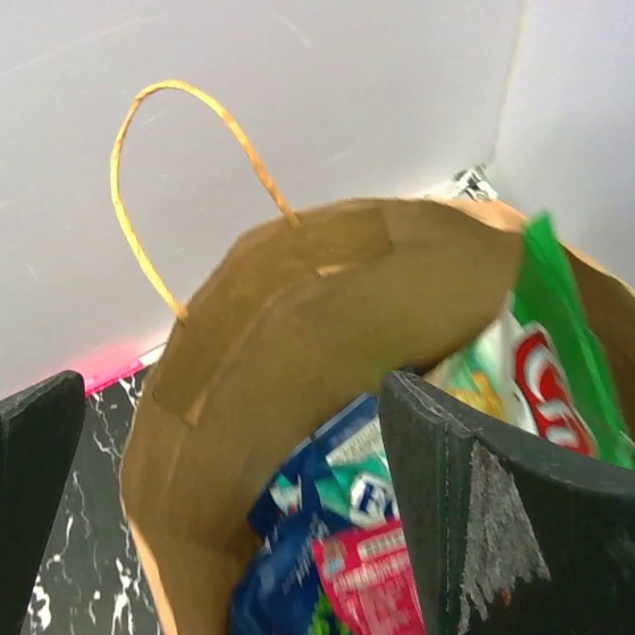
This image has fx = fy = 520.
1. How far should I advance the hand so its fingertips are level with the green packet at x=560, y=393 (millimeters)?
36 mm
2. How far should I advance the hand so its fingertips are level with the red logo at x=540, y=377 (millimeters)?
52 mm
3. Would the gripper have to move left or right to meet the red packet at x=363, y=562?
right
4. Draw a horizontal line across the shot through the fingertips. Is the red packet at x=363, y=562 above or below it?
below
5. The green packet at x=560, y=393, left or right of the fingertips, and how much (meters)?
0.141 m right
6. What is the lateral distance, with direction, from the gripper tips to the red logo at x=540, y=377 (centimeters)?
14.3 cm right
